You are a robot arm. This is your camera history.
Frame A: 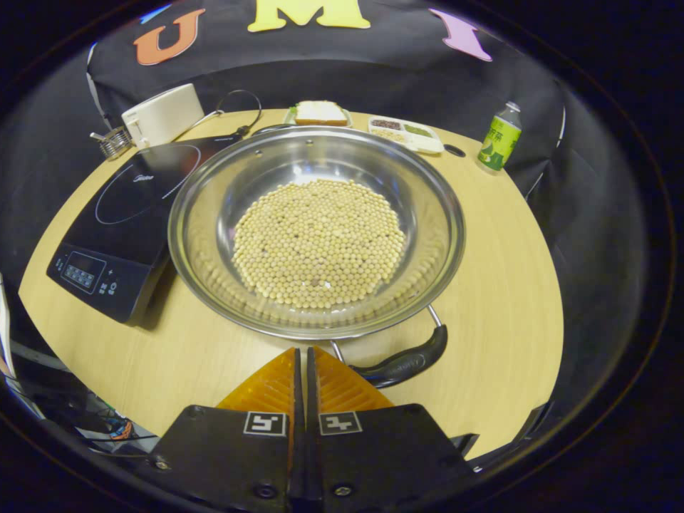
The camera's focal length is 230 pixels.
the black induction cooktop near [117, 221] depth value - 18.0 centimetres.
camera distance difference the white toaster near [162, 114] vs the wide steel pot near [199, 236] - 11.9 centimetres.
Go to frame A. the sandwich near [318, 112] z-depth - 40.8 centimetres.
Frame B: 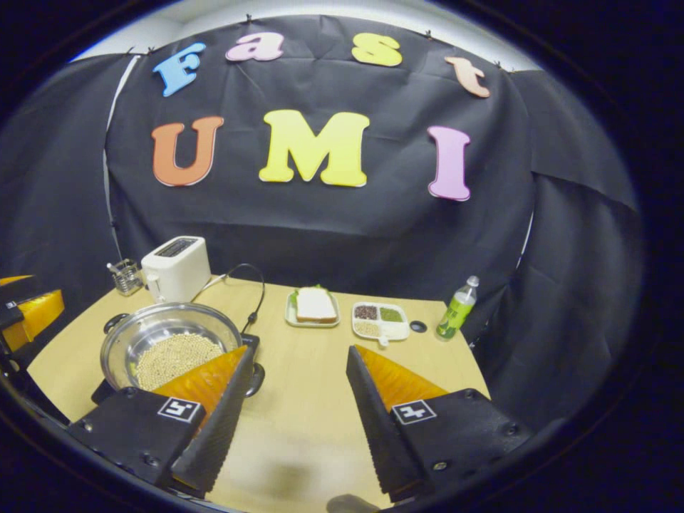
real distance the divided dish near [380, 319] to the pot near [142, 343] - 58.8 centimetres.
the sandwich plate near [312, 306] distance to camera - 59.9 centimetres.
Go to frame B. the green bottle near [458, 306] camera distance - 51.8 centimetres.
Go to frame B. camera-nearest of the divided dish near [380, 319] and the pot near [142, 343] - The pot.
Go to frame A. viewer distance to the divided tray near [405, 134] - 41.8 centimetres.
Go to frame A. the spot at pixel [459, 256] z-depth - 16.6 centimetres.
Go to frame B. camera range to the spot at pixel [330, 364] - 46.0 centimetres.
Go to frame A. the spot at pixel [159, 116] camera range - 29.9 centimetres.
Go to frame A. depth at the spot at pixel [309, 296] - 20.1 centimetres.
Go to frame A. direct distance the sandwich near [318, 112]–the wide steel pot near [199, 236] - 41.6 centimetres.
